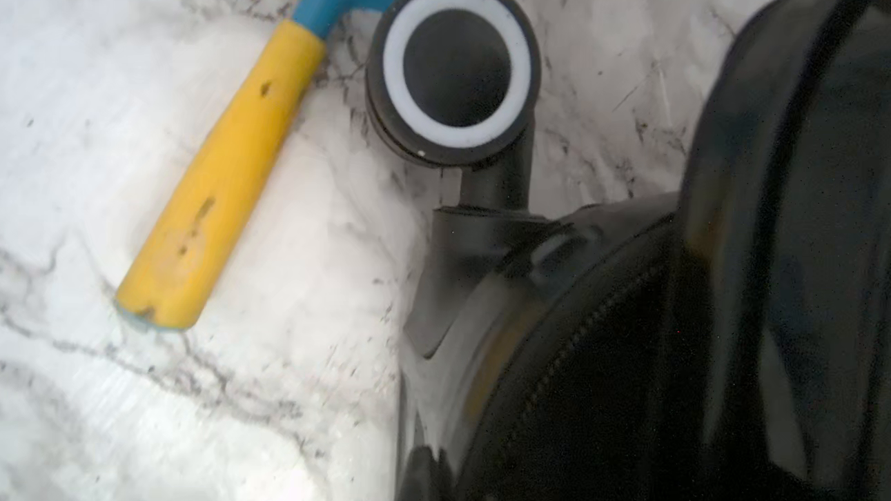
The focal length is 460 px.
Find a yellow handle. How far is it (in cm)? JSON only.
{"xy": [168, 282], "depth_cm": 14.3}
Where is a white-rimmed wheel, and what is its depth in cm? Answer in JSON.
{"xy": [458, 127], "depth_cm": 12.7}
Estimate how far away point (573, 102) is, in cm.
20.5
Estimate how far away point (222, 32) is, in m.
0.166
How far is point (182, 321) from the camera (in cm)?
14.6
